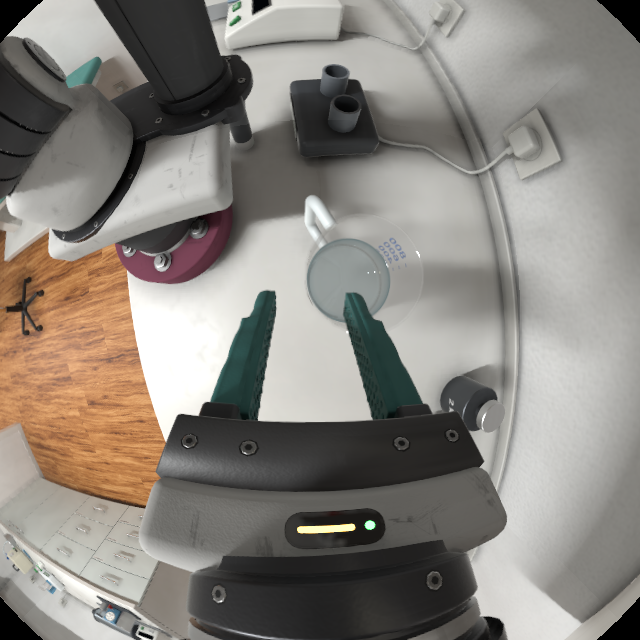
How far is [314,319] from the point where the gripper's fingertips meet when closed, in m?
0.163

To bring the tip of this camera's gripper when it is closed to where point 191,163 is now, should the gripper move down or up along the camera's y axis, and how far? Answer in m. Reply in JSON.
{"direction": "up", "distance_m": 0.091}

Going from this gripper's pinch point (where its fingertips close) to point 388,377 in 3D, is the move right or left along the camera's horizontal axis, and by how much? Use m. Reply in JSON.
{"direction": "right", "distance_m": 0.032}

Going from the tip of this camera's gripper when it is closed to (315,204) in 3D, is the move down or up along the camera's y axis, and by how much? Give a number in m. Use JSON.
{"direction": "up", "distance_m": 0.089}

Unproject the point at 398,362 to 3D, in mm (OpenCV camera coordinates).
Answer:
(33, 18, 102)

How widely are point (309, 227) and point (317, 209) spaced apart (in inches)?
2.98

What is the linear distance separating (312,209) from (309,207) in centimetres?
1.3

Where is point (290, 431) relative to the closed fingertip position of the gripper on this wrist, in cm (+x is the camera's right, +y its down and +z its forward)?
(-0.1, 3.9, -10.9)

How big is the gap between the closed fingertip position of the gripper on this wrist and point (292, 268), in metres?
0.168

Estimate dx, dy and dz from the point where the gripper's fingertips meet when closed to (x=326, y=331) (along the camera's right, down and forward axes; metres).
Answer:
(0.015, 0.026, 0.165)

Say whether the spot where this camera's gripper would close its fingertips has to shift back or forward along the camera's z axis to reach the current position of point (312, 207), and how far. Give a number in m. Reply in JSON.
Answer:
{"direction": "forward", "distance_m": 0.042}

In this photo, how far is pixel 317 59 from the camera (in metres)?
0.294

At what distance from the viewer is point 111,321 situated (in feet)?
3.745

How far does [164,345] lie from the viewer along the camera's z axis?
31.7 cm

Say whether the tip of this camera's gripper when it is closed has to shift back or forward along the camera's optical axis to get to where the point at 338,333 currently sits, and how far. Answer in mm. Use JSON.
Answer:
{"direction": "forward", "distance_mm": 167}

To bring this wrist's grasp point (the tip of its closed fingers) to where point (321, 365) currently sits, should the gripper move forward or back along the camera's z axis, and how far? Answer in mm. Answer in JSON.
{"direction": "forward", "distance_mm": 168}

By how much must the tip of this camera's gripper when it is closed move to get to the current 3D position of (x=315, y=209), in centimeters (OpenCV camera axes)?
(0.2, -8.5, 4.1)

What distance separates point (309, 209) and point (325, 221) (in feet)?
0.104

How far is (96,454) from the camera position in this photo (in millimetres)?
1183

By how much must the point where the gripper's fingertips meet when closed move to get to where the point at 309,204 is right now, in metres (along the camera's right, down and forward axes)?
(-0.003, -0.092, 0.044)
